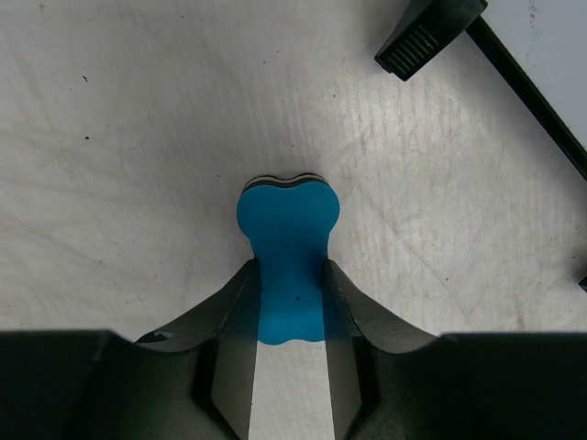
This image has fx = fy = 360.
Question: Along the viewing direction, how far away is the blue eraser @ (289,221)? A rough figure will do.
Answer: The blue eraser @ (289,221) sits about 5 inches away.

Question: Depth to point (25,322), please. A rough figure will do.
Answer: Somewhere near 7 inches.

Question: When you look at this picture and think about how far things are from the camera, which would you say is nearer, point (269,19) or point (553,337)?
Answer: Point (553,337), I think.

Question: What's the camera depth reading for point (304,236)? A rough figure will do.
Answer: About 6 inches.

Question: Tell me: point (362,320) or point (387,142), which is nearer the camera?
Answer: It's point (362,320).

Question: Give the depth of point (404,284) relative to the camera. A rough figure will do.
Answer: I'd say 7 inches.

